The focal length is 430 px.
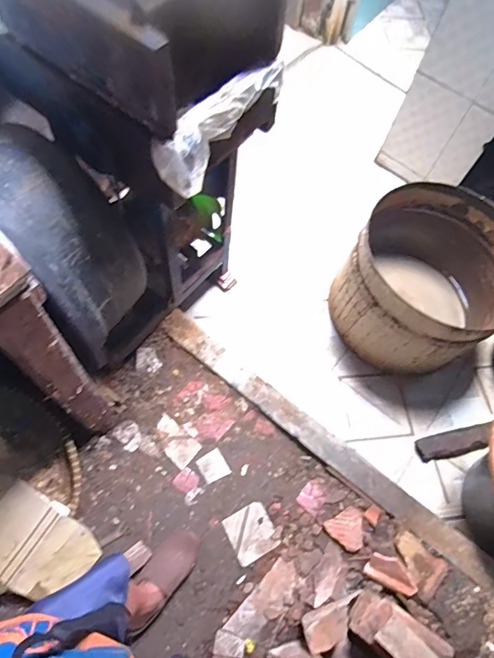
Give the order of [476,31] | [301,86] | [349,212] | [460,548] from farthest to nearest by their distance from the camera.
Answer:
[301,86] > [349,212] > [476,31] > [460,548]

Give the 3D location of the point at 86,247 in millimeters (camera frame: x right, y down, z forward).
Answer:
(-366, -185, 982)

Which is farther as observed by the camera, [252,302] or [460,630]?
[252,302]

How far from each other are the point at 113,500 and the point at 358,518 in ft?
2.41

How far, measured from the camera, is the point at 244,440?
1.40 metres

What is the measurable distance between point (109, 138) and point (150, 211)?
19.2cm

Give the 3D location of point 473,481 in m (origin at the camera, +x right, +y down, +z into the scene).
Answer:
(0.755, 0.510, 1.438)

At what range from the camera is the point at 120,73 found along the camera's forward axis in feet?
2.49

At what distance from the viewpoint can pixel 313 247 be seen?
190.8 cm

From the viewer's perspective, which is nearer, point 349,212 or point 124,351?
point 124,351

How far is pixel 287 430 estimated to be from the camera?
140.6cm

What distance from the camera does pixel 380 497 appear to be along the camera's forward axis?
4.335 ft

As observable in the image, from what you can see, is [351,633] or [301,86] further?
[301,86]

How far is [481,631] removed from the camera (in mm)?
1176

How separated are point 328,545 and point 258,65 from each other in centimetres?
127.6

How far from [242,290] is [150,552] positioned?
1.00m

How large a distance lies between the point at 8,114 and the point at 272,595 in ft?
5.21

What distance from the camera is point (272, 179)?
2068mm

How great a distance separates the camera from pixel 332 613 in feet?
3.69

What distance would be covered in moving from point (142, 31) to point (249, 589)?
132.9 cm

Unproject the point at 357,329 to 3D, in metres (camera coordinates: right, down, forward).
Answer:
(0.408, 0.001, 1.595)

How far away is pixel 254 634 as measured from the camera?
1.16 m

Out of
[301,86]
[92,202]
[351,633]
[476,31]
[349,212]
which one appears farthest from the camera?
[301,86]
